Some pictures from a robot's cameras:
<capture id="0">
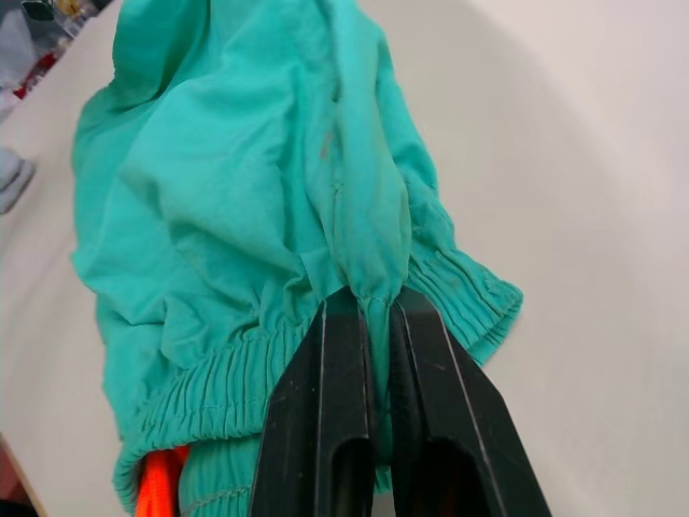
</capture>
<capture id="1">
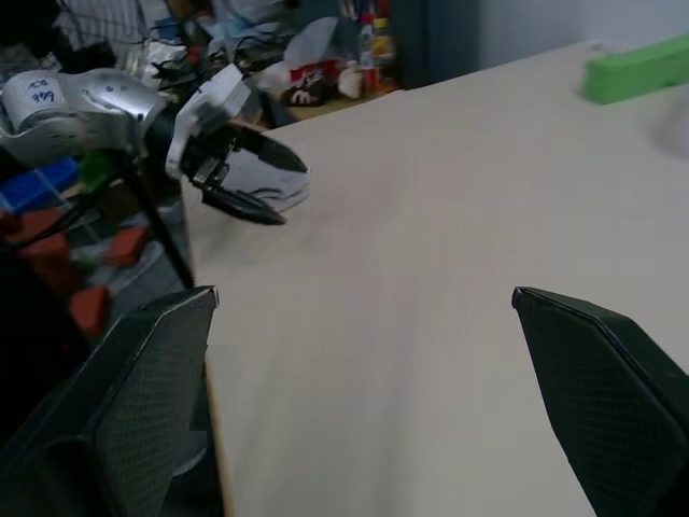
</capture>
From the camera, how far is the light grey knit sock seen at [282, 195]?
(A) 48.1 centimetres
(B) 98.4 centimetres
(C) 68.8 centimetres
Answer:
A
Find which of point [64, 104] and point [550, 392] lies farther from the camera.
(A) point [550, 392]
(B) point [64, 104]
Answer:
B
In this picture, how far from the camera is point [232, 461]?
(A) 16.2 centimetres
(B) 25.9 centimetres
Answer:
B
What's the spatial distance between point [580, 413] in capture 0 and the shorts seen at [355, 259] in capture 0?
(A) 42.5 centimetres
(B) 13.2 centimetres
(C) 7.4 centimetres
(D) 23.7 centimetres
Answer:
C
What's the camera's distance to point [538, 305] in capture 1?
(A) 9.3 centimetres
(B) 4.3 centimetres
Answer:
A
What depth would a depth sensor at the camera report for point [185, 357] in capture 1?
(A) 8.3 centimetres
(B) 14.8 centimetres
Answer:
A
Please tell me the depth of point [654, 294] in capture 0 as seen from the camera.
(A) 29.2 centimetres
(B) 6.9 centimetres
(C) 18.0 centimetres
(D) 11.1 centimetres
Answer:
D
